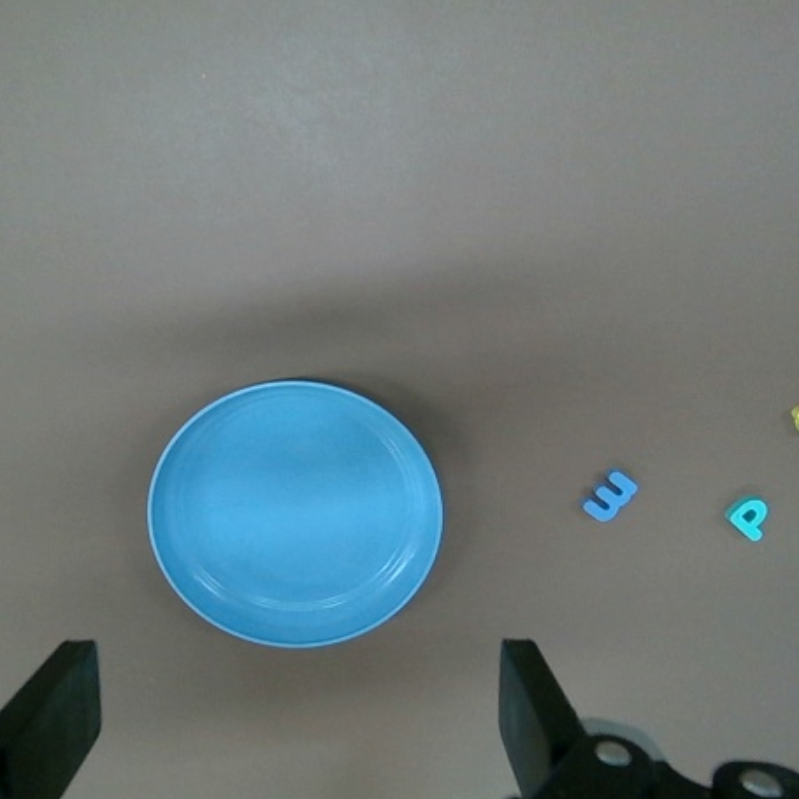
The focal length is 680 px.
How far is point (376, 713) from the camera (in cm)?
53.2
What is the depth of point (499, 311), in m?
0.45
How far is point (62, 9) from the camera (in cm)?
39.1
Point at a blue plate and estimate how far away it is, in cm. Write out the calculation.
Location: (294, 499)
Edges: (148, 514), (441, 514)
Size in the image = 441 - 148 = 293 px
Actual size ~ 19.6 cm
Depth = focal length * actual size / size in the image = 680 * 19.6 / 293 = 45.5 cm
